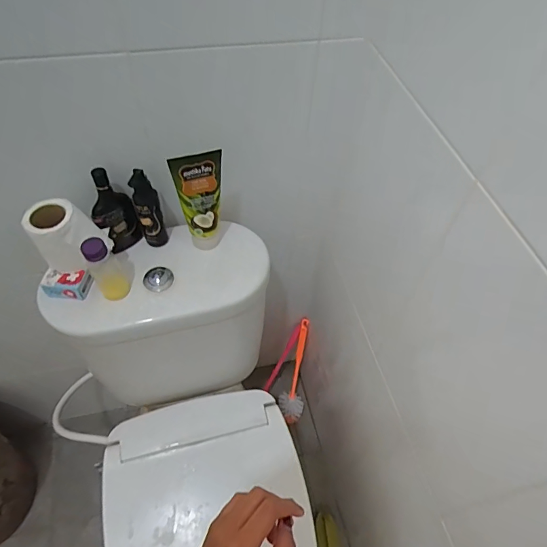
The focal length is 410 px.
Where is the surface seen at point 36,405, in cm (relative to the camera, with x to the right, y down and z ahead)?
(-77.8, 43.3, 134.6)

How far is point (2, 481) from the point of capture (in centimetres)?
103.0

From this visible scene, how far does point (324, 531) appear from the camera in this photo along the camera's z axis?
1.111m

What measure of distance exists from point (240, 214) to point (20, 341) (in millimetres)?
802

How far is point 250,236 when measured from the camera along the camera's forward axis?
72.4 centimetres

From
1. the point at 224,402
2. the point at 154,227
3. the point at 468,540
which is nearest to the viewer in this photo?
the point at 468,540

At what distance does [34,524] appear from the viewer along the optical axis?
1190 mm

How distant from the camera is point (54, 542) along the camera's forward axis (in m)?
1.169

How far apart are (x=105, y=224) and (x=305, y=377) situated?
33.13 inches

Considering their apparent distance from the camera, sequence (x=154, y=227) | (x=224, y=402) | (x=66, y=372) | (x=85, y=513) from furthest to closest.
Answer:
(x=66, y=372) → (x=85, y=513) → (x=224, y=402) → (x=154, y=227)

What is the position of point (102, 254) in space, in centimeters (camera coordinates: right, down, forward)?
(-23.9, -2.7, 57.2)

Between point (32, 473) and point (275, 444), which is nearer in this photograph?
point (275, 444)

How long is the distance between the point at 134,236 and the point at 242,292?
0.215 m

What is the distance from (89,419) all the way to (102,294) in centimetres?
91.4

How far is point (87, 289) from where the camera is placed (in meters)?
0.658

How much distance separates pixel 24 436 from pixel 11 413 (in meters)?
0.093

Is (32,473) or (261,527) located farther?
(32,473)

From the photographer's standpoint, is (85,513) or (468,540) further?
(85,513)

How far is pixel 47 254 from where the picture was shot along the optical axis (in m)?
0.633

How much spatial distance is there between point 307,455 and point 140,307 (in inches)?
33.67

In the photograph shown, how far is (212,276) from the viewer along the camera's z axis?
2.263ft

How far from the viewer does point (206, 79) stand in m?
0.682

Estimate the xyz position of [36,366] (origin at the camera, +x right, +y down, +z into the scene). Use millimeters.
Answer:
(-734, 287, 1270)
